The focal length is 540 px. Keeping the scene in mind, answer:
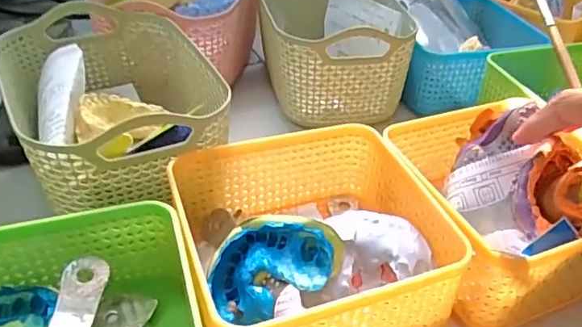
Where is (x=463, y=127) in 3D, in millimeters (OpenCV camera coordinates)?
(122, -26, 371)

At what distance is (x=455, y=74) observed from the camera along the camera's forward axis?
0.450 m

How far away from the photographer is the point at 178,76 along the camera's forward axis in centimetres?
42.4

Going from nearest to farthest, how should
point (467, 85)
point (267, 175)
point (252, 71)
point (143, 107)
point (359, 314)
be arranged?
point (359, 314) → point (267, 175) → point (143, 107) → point (467, 85) → point (252, 71)

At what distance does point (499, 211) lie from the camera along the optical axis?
32.7cm

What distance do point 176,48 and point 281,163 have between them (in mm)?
137

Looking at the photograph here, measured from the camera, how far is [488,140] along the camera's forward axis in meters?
0.364

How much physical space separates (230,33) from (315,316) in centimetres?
29.1

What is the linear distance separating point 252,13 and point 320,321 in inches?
13.22

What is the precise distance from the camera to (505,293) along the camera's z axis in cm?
26.8

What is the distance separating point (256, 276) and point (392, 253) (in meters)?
0.072

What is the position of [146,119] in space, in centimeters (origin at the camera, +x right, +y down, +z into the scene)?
(-7.6, -2.3, 29.7)

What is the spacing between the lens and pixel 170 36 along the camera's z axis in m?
0.416

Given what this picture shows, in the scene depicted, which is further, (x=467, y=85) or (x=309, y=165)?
(x=467, y=85)

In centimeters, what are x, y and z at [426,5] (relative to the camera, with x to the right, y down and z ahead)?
(13.5, -15.8, 52.8)

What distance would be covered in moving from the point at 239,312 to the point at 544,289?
162 millimetres

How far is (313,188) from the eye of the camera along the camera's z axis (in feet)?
1.193

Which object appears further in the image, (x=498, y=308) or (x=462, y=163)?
(x=462, y=163)

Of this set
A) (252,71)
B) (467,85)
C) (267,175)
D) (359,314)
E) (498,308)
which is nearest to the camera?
(359,314)

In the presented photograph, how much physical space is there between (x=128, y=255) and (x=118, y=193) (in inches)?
1.44

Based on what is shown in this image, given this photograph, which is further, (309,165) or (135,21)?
(135,21)

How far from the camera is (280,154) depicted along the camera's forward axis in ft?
1.118

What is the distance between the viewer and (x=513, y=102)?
14.61 inches
